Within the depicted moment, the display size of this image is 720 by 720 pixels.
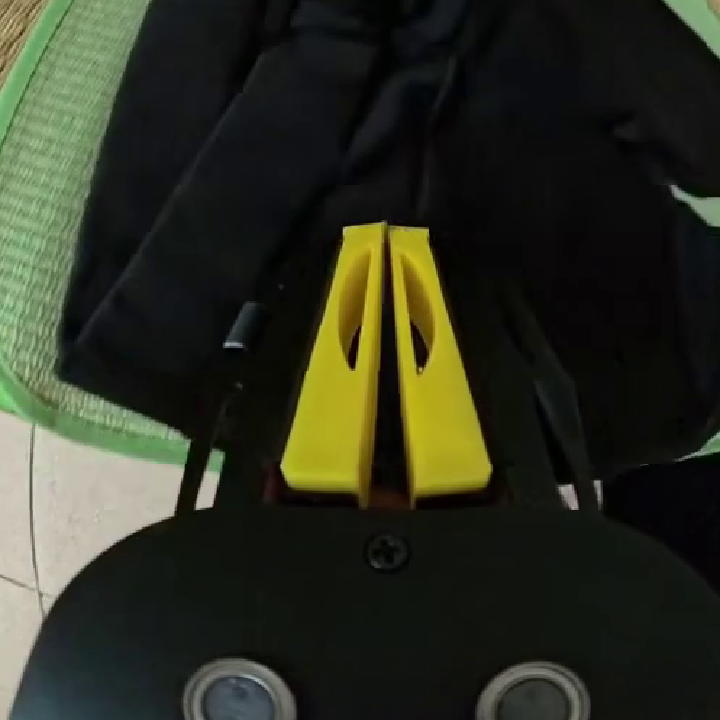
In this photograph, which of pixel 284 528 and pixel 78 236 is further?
pixel 78 236

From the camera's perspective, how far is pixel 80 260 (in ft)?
0.51

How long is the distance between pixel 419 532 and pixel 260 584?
0.02m

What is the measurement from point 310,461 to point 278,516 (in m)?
0.01

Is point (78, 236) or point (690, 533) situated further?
point (690, 533)

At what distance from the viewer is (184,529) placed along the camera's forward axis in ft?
0.19

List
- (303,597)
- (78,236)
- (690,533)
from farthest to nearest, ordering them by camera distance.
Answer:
(690,533) → (78,236) → (303,597)

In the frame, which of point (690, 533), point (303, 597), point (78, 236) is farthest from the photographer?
point (690, 533)

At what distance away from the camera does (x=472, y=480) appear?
0.224 feet

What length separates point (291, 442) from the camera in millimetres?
74

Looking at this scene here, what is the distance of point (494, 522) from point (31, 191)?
213 mm

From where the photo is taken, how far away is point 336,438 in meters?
0.07

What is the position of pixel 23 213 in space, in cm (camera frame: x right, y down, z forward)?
(-15.7, -5.4, 14.3)

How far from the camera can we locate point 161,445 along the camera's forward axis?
0.19 meters

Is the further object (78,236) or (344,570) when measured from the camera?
(78,236)

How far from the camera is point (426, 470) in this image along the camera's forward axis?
70 millimetres

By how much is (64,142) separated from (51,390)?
11.4 cm

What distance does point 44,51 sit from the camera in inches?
4.94

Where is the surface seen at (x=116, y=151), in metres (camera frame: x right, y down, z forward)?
(-0.116, -0.088, 0.153)

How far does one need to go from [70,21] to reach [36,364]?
169 mm

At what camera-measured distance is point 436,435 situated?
74 millimetres

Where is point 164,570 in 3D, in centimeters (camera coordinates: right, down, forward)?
(-2.9, 3.3, 5.5)

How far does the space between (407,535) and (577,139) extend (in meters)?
0.29
